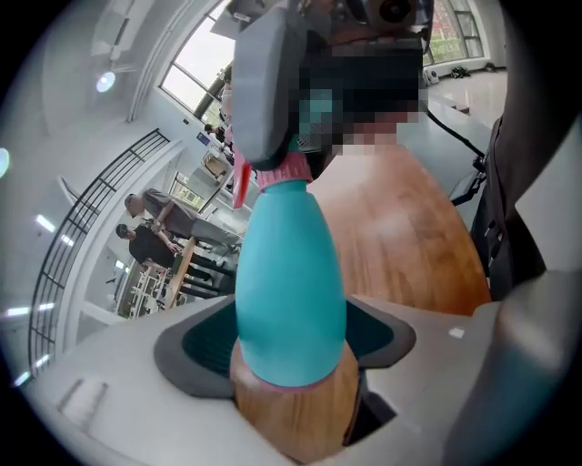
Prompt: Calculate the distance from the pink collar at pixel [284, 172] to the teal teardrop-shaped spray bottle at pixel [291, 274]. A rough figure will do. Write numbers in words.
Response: sixty millimetres

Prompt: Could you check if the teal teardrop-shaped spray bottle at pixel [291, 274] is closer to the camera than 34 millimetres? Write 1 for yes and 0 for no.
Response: 0

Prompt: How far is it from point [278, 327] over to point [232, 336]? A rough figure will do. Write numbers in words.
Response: forty-seven millimetres

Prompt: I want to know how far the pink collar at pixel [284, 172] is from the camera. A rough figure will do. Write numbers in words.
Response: seventy-nine millimetres

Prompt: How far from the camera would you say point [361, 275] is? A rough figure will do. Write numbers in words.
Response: two hundred fifteen millimetres

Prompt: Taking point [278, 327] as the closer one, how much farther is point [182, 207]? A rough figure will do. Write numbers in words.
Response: one thousand two hundred fourteen millimetres

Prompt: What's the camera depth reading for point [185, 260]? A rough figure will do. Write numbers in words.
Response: one thousand two hundred forty-four millimetres

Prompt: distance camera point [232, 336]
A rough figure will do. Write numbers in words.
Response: eighty-five millimetres

